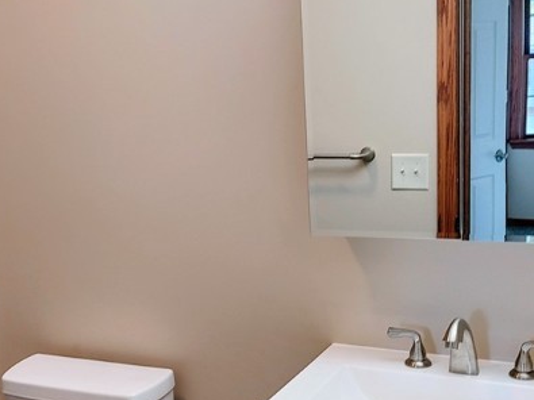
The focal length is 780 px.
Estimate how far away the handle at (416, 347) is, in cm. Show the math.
Edges: (397, 326), (424, 368)
Real size ≈ 10.4 cm
Size in the image = sqrt((424 - 397)^2 + (368 - 326)^2) = 50 px
Distance from the camera = focal length * real size / size in the image = 780 * 10.4 / 50 = 162.2 cm
